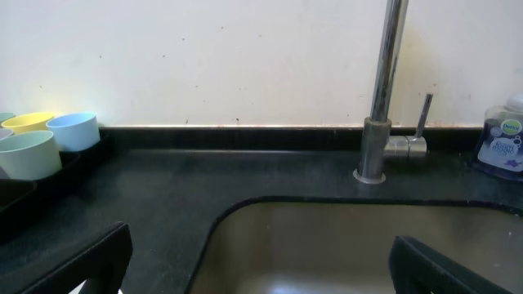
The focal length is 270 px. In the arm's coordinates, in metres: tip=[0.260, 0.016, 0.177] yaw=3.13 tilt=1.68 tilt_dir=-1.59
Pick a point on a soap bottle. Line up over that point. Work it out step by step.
Soap bottle: at (502, 140)
Spot straight below the gripper: below the image
Gap right in the image: about 0.301 m
Gap up in the image: about 0.269 m
Image right, in the arm's axes = (cos(yaw), sin(yaw)) = (cos(3.13), sin(3.13)) = (-1.000, 0.012)
Image up, in the arm's axes = (-sin(yaw), cos(yaw)) = (-0.012, -1.000)
Move = gap right * image right + gap up * image up = 0.301 * (-1.000, 0.012) + 0.269 * (-0.012, -1.000) = (-0.304, -0.265) m
Goal = tip + move = (0.260, 0.016) + (-0.304, -0.265) = (-0.044, -0.249) m
Distance to move = sqrt((-0.304)^2 + (-0.265)^2) = 0.403 m
Lined up already (within 0.02 m)? 0.403 >= 0.02, so no
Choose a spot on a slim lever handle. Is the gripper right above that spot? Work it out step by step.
Slim lever handle: at (423, 114)
Spot straight below the gripper: below the image
Gap right in the image: about 0.192 m
Gap up in the image: about 0.272 m
Image right, in the arm's axes = (cos(yaw), sin(yaw)) = (cos(3.13), sin(3.13)) = (-1.000, 0.012)
Image up, in the arm's axes = (-sin(yaw), cos(yaw)) = (-0.012, -1.000)
Move = gap right * image right + gap up * image up = 0.192 * (-1.000, 0.012) + 0.272 * (-0.012, -1.000) = (-0.195, -0.270) m
Goal = tip + move = (0.260, 0.016) + (-0.195, -0.270) = (0.065, -0.254) m
Distance to move = sqrt((-0.195)^2 + (-0.270)^2) = 0.333 m
Lined up (within 0.02 m)? 0.333 >= 0.02, so no
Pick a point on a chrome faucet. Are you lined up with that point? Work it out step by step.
Chrome faucet: at (384, 82)
Spot straight below the gripper: below the image
Gap right in the image: about 0.135 m
Gap up in the image: about 0.273 m
Image right, in the arm's axes = (cos(yaw), sin(yaw)) = (cos(3.13), sin(3.13)) = (-1.000, 0.012)
Image up, in the arm's axes = (-sin(yaw), cos(yaw)) = (-0.012, -1.000)
Move = gap right * image right + gap up * image up = 0.135 * (-1.000, 0.012) + 0.273 * (-0.012, -1.000) = (-0.138, -0.271) m
Goal = tip + move = (0.260, 0.016) + (-0.138, -0.271) = (0.122, -0.255) m
Distance to move = sqrt((-0.138)^2 + (-0.271)^2) = 0.304 m
Lined up (within 0.02 m)? 0.304 >= 0.02, so no
